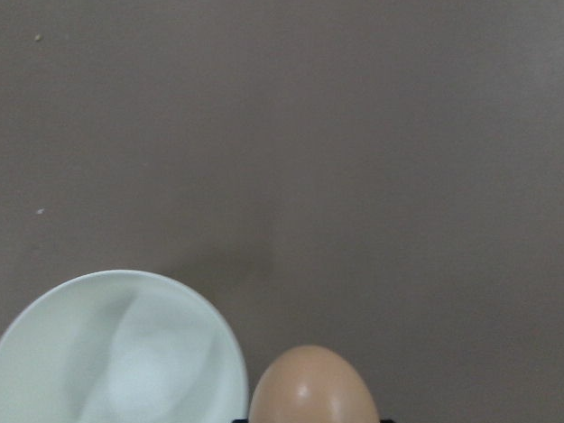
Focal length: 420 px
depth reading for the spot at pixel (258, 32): 24.1 cm
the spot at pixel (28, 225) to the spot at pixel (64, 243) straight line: 2.2 cm
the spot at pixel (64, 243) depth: 22.9 cm
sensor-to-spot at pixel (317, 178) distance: 23.8 cm
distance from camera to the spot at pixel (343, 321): 23.4 cm
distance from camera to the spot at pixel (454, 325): 23.8 cm
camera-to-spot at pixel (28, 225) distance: 22.8 cm
